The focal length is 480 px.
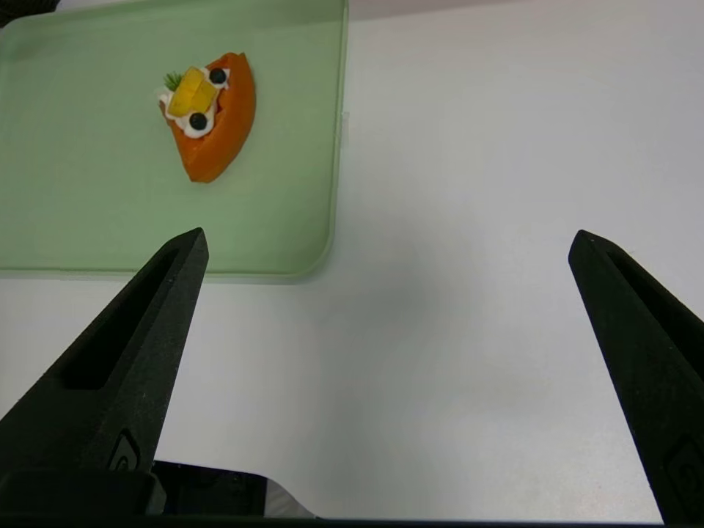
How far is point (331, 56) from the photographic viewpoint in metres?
0.400

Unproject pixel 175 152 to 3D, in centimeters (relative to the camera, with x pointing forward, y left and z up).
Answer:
(41.7, 15.5, 9.8)

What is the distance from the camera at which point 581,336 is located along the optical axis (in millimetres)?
313

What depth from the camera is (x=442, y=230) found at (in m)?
0.350

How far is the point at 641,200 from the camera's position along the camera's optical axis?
12.70 inches

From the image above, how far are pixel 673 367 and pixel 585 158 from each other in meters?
0.295

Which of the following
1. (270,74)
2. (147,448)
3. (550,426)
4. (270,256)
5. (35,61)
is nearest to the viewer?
(147,448)

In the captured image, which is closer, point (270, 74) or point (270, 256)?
point (270, 256)

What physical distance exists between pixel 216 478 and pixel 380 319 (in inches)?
8.04

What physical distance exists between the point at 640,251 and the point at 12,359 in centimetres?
51.1

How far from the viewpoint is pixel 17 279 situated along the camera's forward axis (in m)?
0.431

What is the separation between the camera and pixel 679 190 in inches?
12.54

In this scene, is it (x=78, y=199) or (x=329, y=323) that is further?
(x=78, y=199)

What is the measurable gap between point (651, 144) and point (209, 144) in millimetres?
319

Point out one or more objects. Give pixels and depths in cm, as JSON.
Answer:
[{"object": "tart slice", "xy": [210, 116], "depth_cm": 36.0}, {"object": "green tray", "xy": [56, 182], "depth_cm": 44.2}]

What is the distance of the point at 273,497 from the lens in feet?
1.205

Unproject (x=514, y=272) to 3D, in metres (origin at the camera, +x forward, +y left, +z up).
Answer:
(0.332, -0.113, -0.006)

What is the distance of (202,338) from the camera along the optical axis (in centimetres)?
37.6
